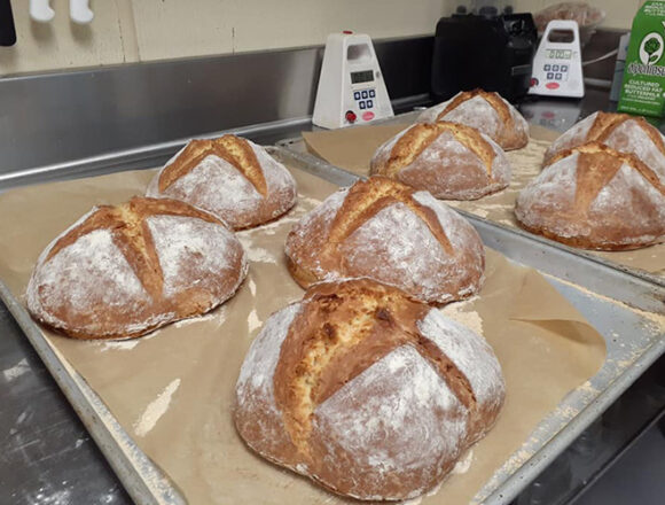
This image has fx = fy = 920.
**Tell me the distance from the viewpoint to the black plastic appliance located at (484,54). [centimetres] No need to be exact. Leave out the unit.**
157

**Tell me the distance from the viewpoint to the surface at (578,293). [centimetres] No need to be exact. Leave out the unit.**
95

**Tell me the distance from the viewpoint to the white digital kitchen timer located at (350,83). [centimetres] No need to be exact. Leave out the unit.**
141

